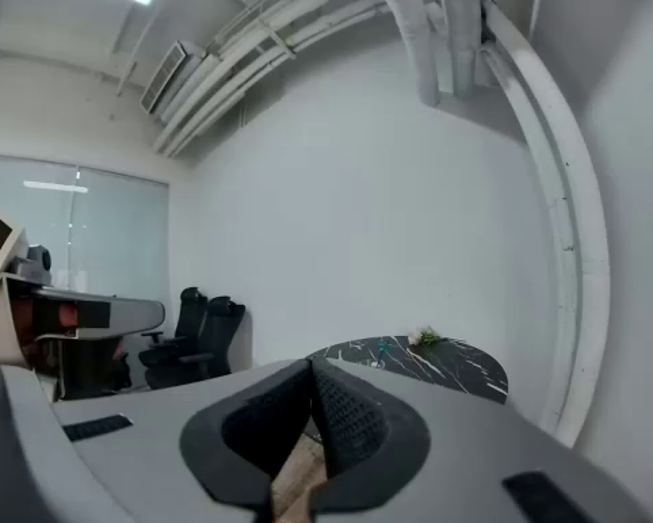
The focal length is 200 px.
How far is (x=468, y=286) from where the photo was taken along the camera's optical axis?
0.95 m

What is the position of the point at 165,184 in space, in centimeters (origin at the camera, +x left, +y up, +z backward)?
(218.7, 105.3, -224.2)

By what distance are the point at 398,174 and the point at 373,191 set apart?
18.7 centimetres

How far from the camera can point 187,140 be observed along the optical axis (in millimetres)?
2086

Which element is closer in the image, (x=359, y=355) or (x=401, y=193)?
(x=359, y=355)

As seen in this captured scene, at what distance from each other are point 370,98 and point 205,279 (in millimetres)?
2400

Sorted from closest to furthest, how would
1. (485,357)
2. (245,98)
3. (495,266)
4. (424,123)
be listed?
(485,357), (495,266), (424,123), (245,98)

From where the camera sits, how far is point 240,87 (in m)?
1.53

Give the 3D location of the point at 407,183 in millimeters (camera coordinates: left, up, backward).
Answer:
(-472, 449, -1119)

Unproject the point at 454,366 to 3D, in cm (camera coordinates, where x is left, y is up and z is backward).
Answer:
(-48.3, -39.1, -66.4)

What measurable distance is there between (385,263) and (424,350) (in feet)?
1.68

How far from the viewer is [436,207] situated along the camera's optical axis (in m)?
1.04

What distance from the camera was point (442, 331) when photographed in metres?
1.00

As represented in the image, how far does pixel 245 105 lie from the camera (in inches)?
77.32

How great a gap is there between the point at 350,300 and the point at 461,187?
35.87 inches

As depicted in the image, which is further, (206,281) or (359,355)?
(206,281)

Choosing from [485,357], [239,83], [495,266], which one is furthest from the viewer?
[239,83]

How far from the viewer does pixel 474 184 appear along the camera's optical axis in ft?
3.08

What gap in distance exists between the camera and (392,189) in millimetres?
1160

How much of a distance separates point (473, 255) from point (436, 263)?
0.638 feet

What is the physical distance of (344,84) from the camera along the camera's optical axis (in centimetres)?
132.5

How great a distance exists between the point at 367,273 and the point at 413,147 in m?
0.81

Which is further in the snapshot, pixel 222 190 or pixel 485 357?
pixel 222 190
